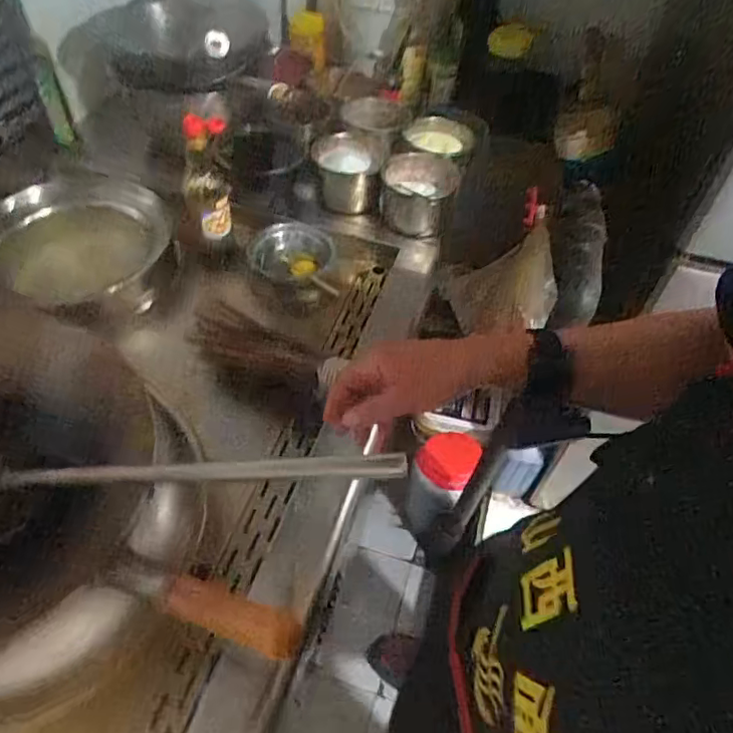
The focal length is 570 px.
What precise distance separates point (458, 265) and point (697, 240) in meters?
0.383

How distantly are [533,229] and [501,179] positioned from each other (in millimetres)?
254

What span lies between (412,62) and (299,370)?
782 mm

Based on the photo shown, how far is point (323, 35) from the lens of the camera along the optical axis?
135.7cm

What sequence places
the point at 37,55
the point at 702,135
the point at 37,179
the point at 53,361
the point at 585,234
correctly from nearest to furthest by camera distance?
1. the point at 702,135
2. the point at 53,361
3. the point at 585,234
4. the point at 37,55
5. the point at 37,179

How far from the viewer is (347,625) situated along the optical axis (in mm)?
1248

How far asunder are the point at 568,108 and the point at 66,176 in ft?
3.336

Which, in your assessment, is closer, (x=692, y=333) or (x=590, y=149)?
(x=692, y=333)

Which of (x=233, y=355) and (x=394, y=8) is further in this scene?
(x=394, y=8)

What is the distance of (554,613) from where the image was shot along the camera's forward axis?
343mm

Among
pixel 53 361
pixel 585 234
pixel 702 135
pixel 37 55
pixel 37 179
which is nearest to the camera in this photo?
pixel 702 135

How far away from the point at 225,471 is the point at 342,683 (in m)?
0.826

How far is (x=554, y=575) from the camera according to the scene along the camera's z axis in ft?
1.181

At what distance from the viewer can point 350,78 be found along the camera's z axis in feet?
3.698

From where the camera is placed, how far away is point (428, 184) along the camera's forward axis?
3.277ft

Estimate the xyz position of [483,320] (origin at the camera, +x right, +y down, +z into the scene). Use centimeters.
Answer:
(19.9, -7.8, 97.4)

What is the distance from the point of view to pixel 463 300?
95.3 cm

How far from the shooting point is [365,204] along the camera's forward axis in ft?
3.205

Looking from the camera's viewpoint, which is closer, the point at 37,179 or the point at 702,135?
the point at 702,135

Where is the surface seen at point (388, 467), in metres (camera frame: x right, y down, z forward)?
(0.022, 0.101, 0.571)

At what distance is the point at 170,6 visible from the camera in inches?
42.18

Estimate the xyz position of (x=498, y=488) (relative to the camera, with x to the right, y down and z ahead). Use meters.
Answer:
(0.294, 0.272, 1.274)

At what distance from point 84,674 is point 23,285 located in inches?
25.20
